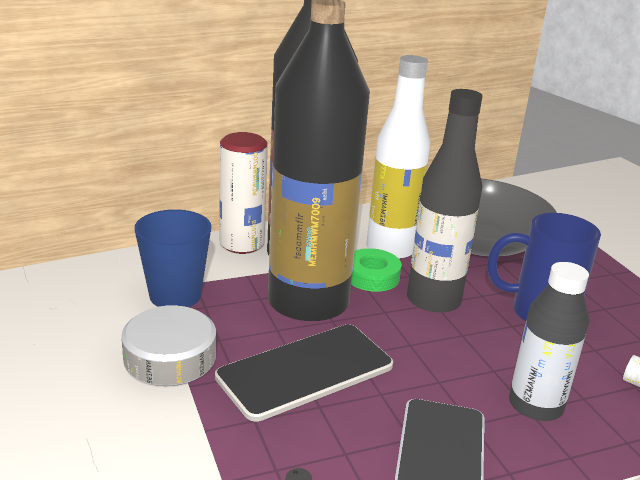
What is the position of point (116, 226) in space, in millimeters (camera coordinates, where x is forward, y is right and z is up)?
(1156, -303, 20)

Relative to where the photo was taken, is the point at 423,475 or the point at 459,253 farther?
the point at 459,253

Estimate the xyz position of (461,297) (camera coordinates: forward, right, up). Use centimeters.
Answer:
(83.4, 15.2, -6.2)

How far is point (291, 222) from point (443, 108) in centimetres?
68.3

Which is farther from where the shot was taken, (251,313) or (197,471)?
(251,313)

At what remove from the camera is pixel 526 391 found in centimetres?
67.9

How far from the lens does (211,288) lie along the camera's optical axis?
33.00 inches

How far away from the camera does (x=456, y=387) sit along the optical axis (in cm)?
71.8

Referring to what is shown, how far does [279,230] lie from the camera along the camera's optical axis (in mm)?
763

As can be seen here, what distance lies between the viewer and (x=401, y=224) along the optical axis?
89.9 cm

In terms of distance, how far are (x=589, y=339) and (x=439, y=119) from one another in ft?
2.112

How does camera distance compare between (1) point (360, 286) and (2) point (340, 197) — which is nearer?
(2) point (340, 197)

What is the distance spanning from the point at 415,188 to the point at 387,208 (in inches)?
1.55

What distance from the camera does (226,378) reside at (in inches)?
27.38

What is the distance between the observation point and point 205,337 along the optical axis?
70.2cm

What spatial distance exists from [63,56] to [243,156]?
333mm

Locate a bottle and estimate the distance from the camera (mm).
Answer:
[400,164], 862 mm

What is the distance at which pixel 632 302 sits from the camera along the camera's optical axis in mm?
868
